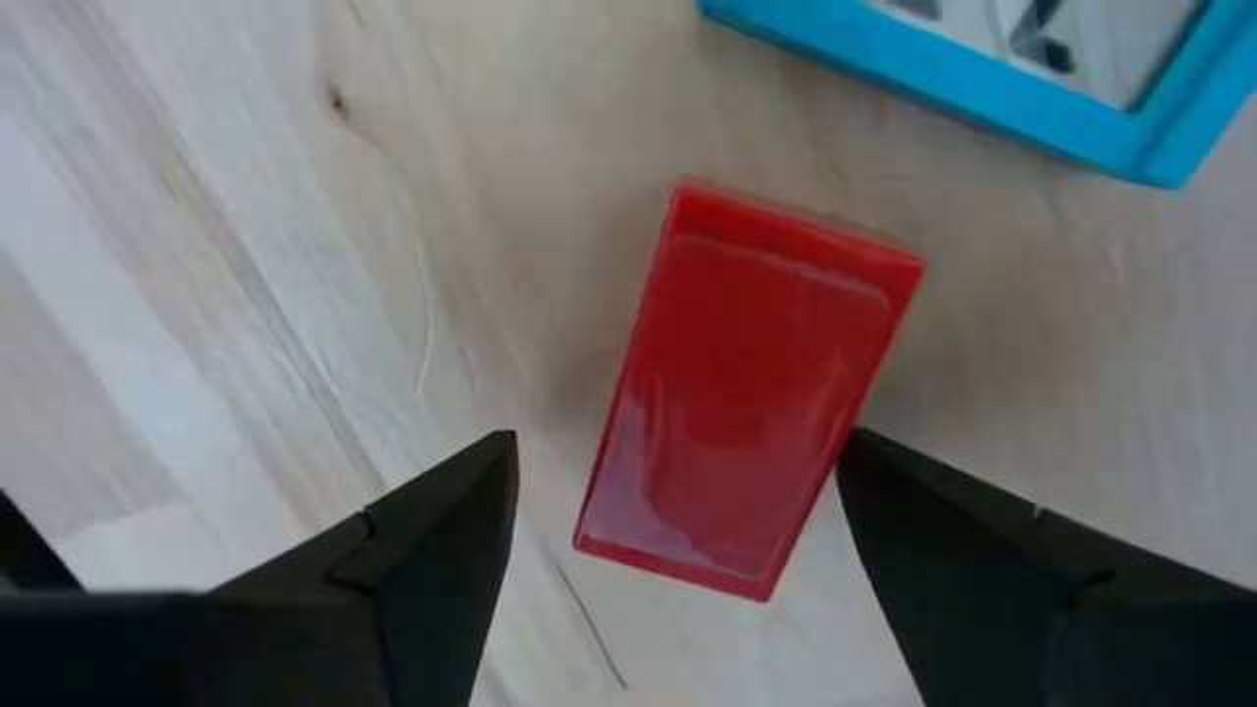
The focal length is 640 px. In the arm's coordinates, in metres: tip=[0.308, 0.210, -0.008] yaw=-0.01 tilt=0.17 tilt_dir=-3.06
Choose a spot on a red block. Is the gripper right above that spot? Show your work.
Red block: at (751, 387)
Going straight down, the gripper lands at: (687, 457)
Offset right in the image ≈ 0.010 m
Offset up in the image ≈ 0.019 m
Image right, in the arm's axes = (cos(yaw), sin(yaw)) = (cos(-0.01), sin(-0.01)) = (1.000, -0.010)
Image up, in the arm's axes = (-sin(yaw), cos(yaw)) = (0.010, 1.000)
Move = offset right * image right + offset up * image up = 0.010 * (1.000, -0.010) + 0.019 * (0.010, 1.000) = (0.010, 0.019) m
New position = tip + move = (0.308, 0.210) + (0.010, 0.019) = (0.318, 0.229) m
Length of the move = sqrt(0.010^2 + 0.019^2) = 0.021 m
Lined up (within 0.02 m)? 0.021 >= 0.02, so no
